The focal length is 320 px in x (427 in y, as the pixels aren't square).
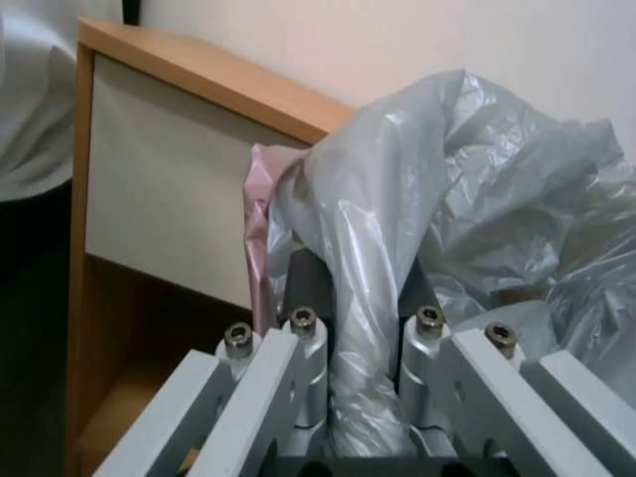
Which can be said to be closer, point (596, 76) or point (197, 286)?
point (197, 286)

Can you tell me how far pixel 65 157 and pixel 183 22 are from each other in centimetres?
29.1

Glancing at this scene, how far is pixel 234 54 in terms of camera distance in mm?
574

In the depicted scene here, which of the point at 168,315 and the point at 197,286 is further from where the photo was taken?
the point at 168,315

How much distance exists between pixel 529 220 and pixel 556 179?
1.6 centimetres

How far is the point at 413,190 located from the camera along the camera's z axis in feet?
0.371

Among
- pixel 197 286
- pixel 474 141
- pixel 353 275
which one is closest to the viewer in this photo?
pixel 353 275

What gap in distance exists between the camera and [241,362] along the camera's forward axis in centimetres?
9.2

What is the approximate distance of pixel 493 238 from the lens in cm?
14.1

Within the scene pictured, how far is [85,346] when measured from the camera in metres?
0.359

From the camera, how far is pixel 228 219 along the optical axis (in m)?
0.313

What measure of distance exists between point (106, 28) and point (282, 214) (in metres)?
0.249

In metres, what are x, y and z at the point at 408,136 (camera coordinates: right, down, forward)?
(0.031, -0.026, 0.113)

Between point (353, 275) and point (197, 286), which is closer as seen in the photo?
point (353, 275)

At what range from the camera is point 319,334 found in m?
0.095

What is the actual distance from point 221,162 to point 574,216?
0.257 metres

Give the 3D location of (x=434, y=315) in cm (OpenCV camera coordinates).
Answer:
(3.4, 1.7, 9.6)

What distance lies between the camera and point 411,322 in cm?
9.8

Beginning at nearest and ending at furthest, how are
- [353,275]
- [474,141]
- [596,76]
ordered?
[353,275] → [474,141] → [596,76]

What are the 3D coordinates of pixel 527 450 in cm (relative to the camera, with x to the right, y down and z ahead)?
(3.9, 3.0, 6.0)

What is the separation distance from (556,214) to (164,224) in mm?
305

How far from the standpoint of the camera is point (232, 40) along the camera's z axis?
0.568m

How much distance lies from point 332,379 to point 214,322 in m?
0.568
